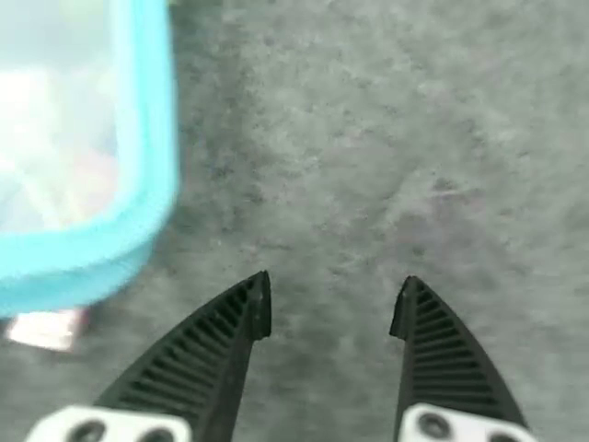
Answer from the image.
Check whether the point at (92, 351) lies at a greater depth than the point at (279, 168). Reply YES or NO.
NO
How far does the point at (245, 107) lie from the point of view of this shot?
0.161 m
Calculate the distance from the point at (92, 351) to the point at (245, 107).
0.100 m
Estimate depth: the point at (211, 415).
0.079 m
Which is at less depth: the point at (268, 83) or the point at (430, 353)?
The point at (430, 353)
